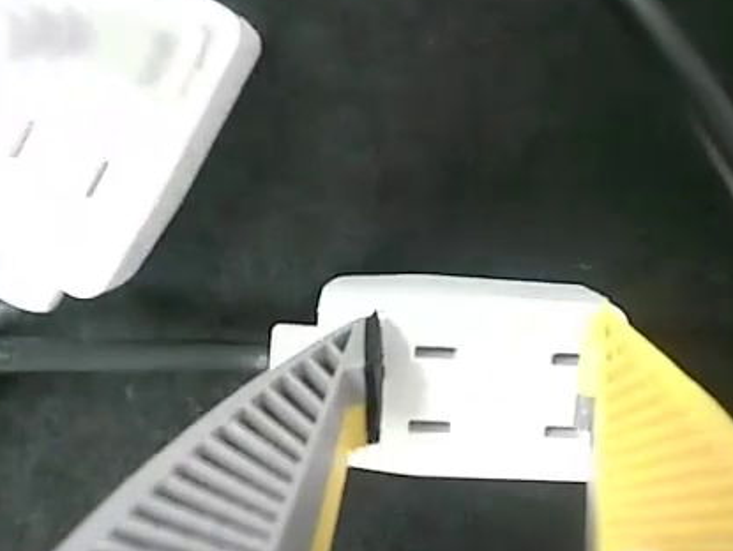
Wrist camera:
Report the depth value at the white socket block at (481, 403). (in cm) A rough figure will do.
13 cm
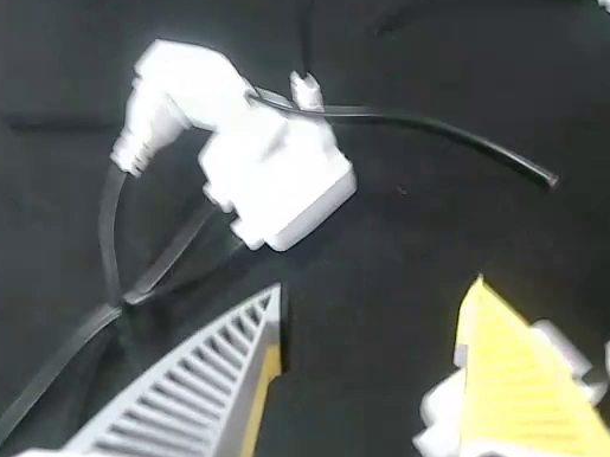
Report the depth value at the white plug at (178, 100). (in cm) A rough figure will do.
24 cm
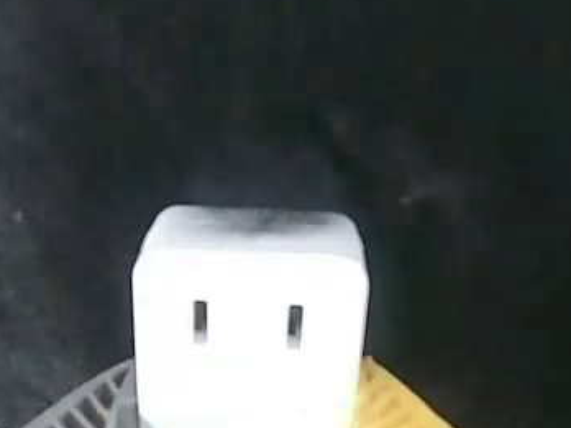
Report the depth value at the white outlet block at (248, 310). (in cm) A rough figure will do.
9 cm
